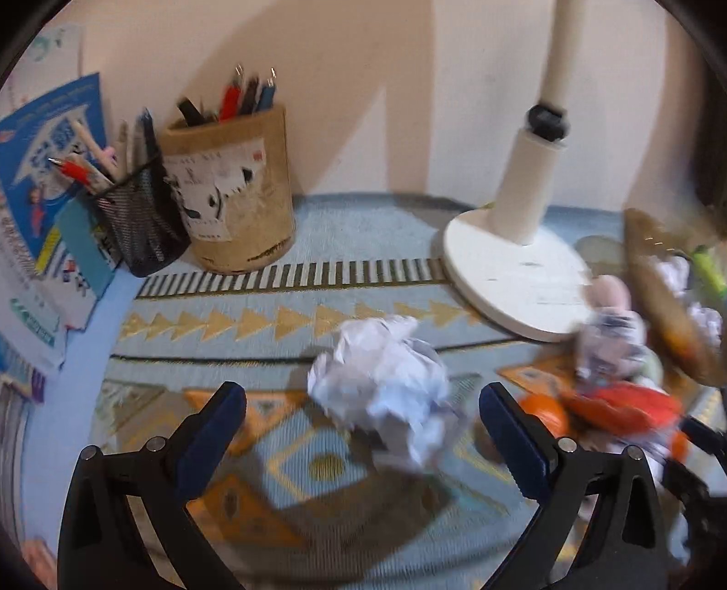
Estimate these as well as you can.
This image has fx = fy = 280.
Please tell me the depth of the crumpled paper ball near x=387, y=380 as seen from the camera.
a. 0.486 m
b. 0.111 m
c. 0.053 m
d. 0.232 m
b
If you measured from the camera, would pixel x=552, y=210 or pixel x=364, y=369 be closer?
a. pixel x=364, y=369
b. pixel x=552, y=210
a
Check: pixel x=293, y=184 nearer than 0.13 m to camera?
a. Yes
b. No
b
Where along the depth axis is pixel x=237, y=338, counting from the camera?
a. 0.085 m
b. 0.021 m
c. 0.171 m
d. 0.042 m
c
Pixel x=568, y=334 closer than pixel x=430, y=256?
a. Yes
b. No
a
